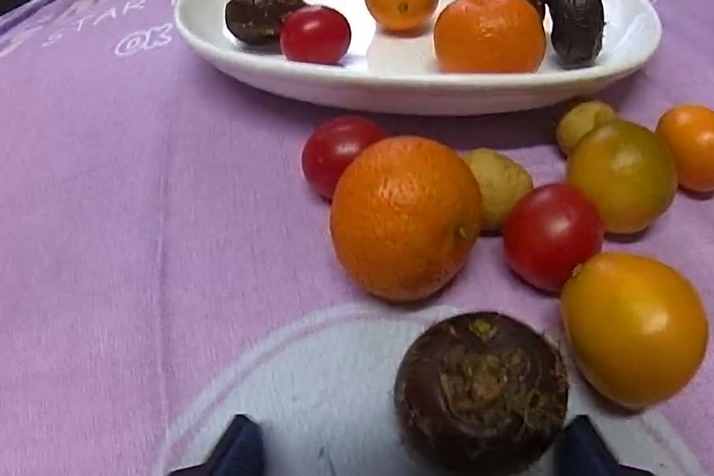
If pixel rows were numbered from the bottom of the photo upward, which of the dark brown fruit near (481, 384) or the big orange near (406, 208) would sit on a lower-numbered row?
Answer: the dark brown fruit
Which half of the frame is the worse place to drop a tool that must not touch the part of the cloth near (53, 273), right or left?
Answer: left
